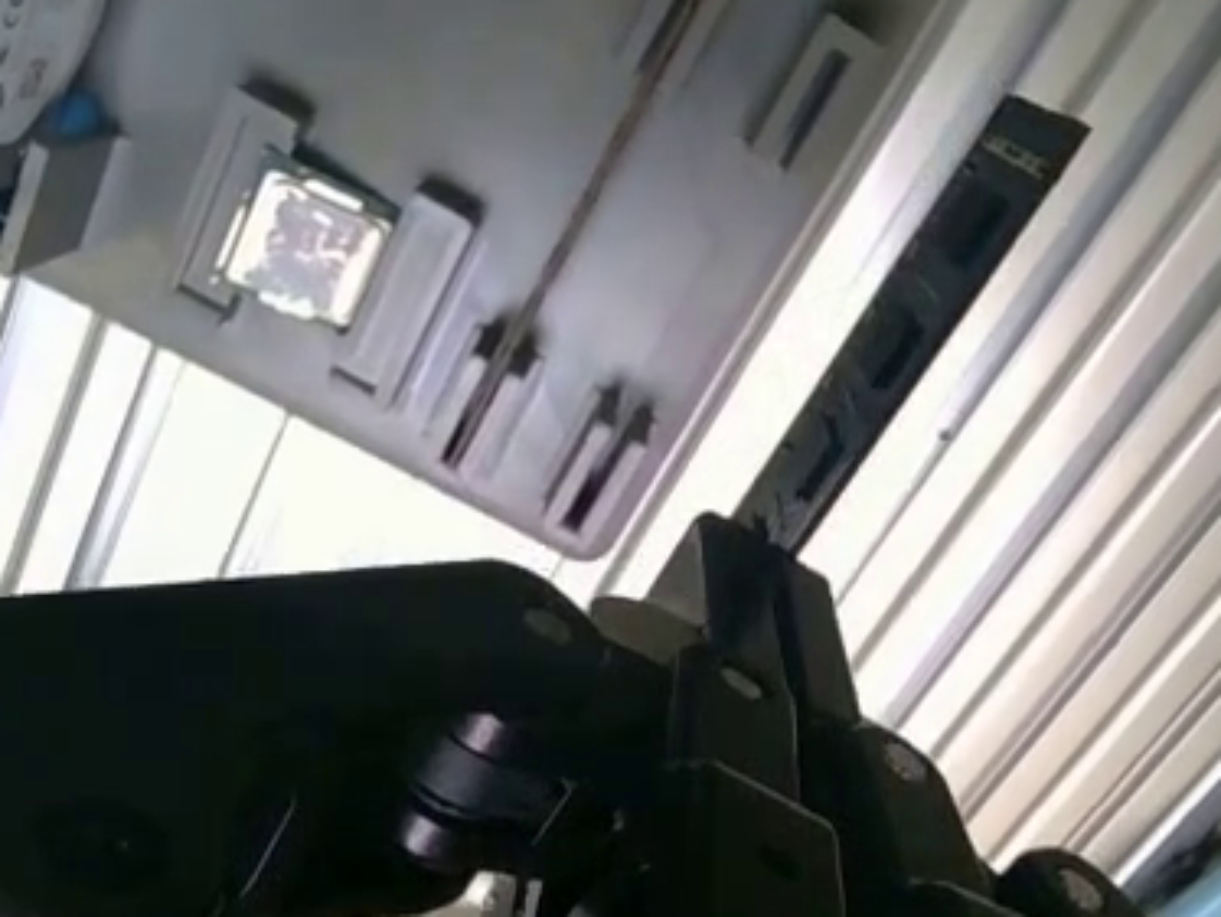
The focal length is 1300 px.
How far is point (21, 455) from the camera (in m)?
0.37
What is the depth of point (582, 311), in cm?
33.6
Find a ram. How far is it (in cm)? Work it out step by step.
Position in the image: (915, 305)
Edge pixels: (768, 532), (1049, 111)
Size in pixels = √((1049 - 768)² + (532 - 111)²) = 506 px
Physical size ≈ 5.6 cm
Depth = focal length · physical size / size in pixels = 1300 · 5.6 / 506 = 14.4 cm
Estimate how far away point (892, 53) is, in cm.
30.9
